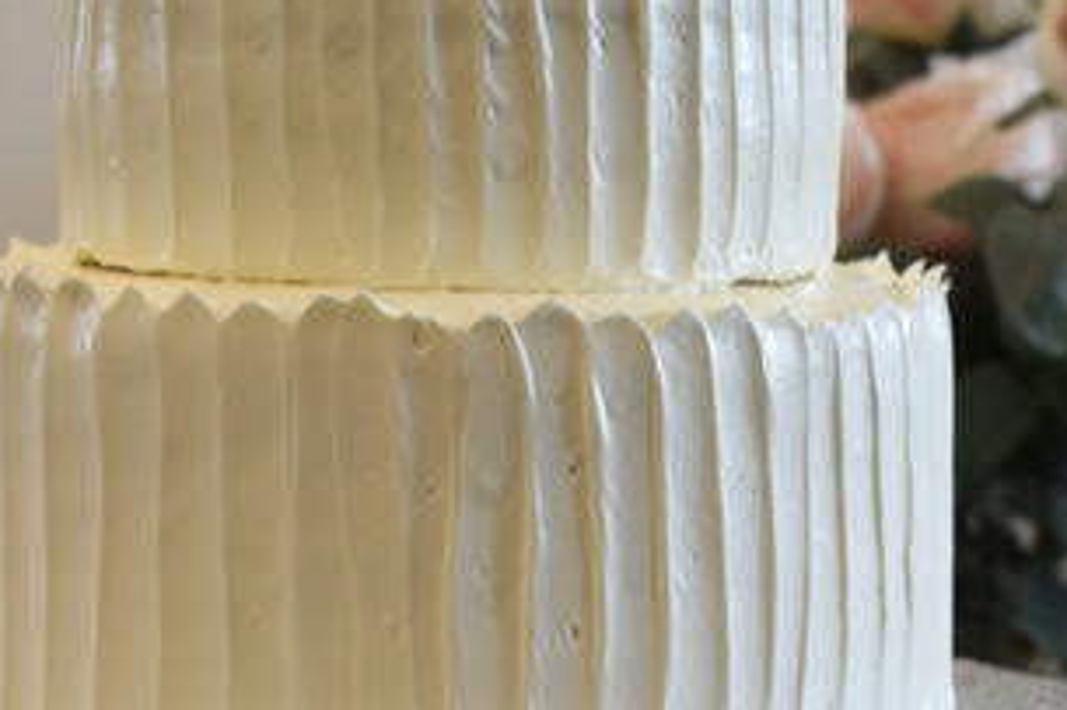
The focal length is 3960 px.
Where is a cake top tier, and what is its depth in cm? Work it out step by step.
Position in the image: (456, 36)
Endpoints: (71, 29), (841, 43)
Span in pixels = √((841 - 71)² + (43 - 29)²) = 770 px
Real span ≈ 16.1 cm
Depth = focal length · real span / span in pixels = 3960 · 16.1 / 770 = 82.8 cm
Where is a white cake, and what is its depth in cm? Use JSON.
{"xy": [449, 320], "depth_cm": 79.8}
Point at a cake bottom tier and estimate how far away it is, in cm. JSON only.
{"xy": [439, 529], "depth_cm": 79.6}
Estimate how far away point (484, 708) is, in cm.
80.2
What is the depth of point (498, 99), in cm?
82.0
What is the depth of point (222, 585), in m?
0.807
